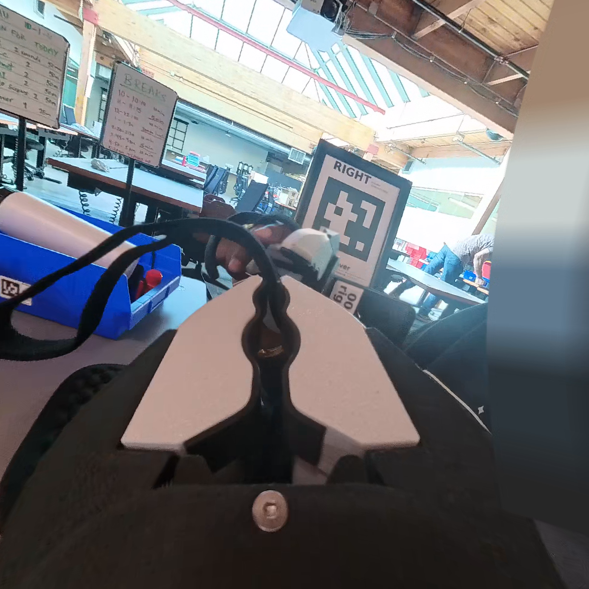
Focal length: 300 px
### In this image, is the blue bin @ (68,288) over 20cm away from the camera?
Yes

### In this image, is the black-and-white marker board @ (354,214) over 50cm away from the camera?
Yes

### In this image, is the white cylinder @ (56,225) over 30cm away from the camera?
Yes

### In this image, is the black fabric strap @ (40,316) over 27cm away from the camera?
Yes

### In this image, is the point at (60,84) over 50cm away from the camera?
Yes

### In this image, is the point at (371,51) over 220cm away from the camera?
Yes

